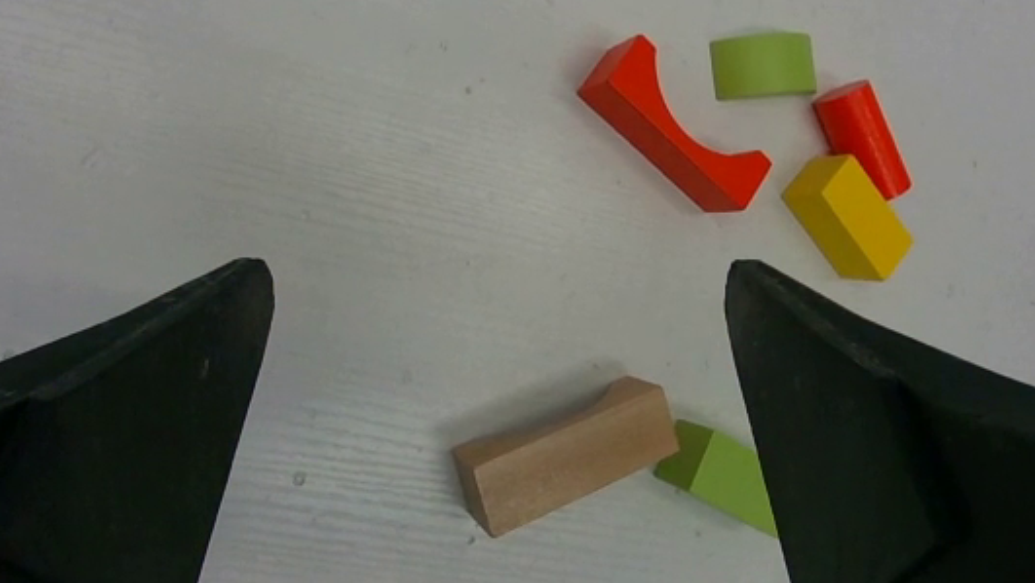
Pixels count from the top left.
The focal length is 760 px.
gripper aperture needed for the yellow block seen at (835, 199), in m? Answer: 0.033
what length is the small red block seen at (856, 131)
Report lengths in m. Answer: 0.052
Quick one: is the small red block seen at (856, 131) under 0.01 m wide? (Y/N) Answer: N
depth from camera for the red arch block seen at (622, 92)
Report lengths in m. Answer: 0.273
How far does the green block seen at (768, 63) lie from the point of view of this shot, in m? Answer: 0.313
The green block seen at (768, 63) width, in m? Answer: 0.025
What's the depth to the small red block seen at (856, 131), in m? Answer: 0.323
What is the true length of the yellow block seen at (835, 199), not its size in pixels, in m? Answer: 0.056
